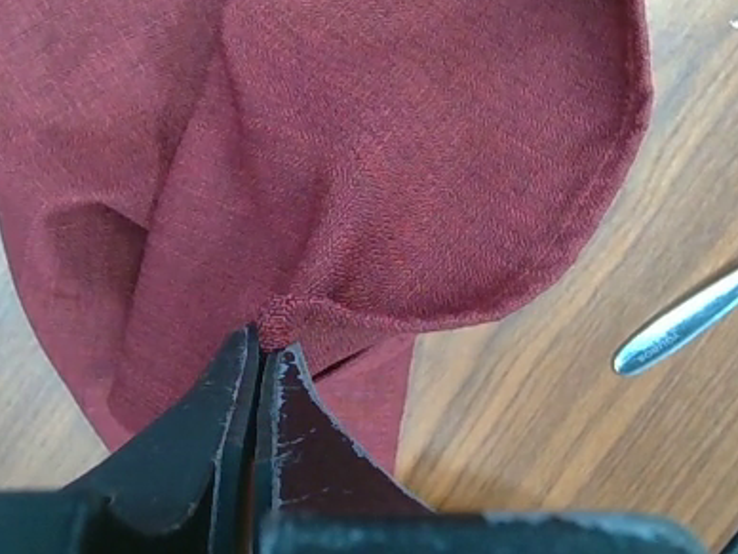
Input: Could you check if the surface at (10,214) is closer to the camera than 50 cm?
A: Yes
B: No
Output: A
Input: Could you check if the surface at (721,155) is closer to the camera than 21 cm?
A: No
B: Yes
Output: A
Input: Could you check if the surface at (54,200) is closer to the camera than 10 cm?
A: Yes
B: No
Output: B
